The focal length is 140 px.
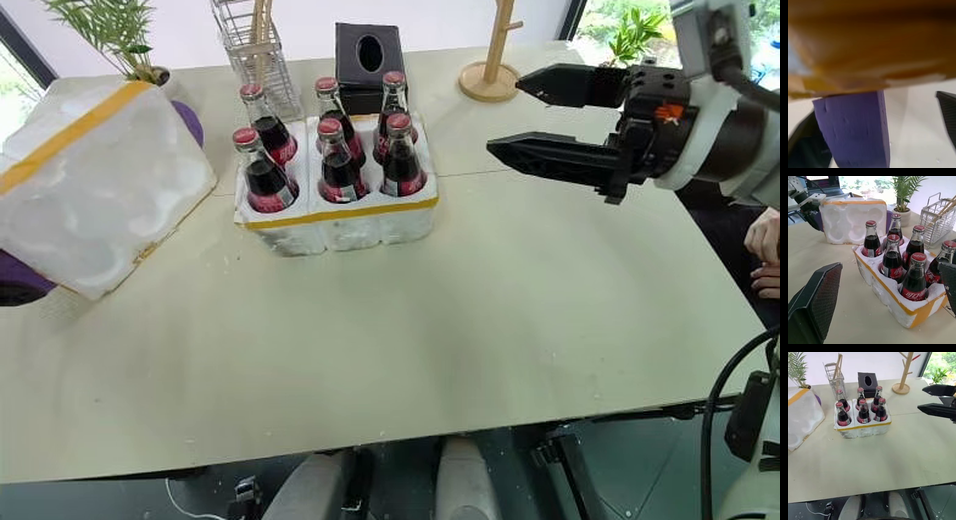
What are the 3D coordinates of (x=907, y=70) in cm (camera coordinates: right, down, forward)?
(1.8, -0.7, 6.9)

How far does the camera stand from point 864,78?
62mm

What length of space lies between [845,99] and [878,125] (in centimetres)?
1.6

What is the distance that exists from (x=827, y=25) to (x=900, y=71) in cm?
3.7

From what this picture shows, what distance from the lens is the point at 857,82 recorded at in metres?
0.063

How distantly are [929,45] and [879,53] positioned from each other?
24 mm

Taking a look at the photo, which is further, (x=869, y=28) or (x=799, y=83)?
(x=799, y=83)

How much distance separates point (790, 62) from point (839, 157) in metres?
0.045

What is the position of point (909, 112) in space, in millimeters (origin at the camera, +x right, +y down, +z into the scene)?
(42, 32, 156)

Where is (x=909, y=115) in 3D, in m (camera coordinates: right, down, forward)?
(0.042, 0.036, 0.157)

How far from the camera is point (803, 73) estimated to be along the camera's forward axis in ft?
0.207

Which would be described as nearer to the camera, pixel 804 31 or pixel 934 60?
pixel 804 31

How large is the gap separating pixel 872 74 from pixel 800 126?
36 mm

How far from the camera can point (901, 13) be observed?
49 mm

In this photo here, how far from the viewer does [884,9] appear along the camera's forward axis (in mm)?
48

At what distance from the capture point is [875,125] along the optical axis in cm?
5.4

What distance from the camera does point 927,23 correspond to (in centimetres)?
5.3

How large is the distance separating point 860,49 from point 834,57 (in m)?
0.010

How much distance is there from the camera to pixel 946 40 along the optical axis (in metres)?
0.062

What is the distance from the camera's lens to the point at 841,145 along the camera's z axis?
5.7 cm
